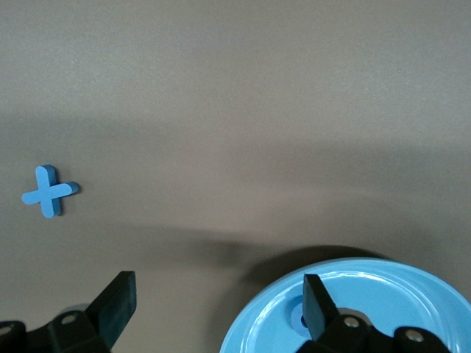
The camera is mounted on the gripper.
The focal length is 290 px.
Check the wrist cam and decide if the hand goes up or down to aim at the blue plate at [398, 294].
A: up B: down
B: down
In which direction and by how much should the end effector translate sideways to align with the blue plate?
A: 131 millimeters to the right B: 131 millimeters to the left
A: 131 millimeters to the right
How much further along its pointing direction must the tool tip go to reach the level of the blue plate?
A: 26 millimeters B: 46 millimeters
B: 46 millimeters
